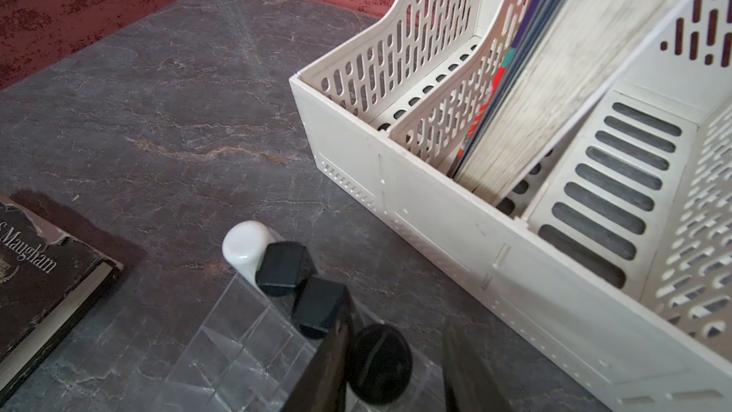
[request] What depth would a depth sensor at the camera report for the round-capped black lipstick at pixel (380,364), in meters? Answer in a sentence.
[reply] The camera is 0.085 meters from the round-capped black lipstick at pixel (380,364).
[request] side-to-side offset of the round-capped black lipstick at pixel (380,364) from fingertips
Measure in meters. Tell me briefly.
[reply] Estimate: 0.004 meters to the left.
